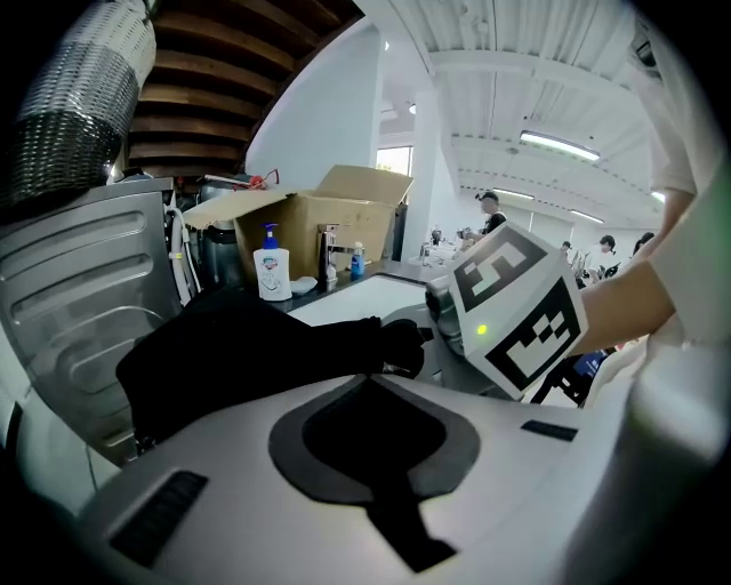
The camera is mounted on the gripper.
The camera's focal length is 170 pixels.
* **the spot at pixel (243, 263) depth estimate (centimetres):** 71
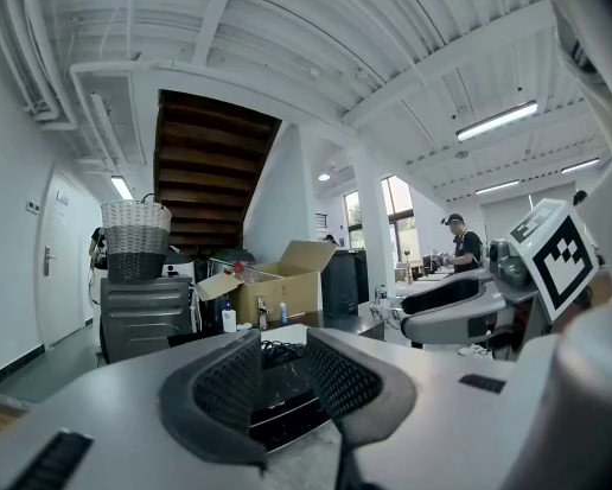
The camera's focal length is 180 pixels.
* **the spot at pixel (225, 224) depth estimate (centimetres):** 261
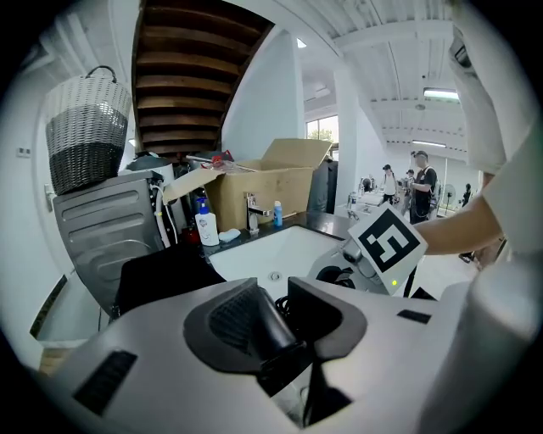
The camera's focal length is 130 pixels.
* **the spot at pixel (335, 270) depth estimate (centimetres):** 17
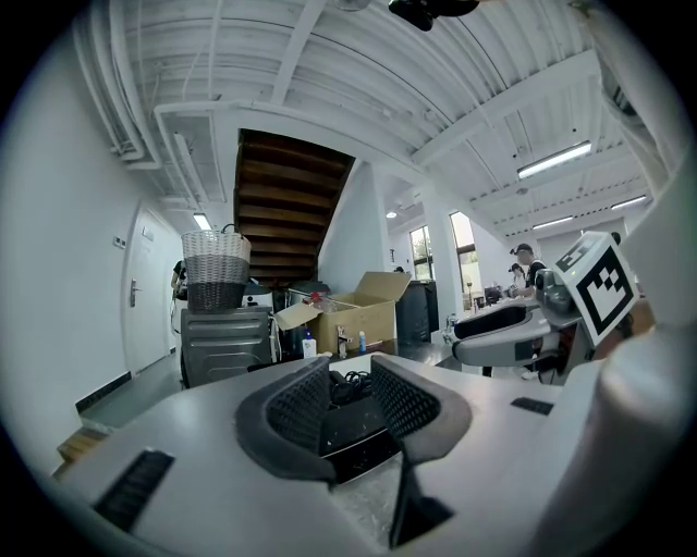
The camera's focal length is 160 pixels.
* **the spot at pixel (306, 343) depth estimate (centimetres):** 81
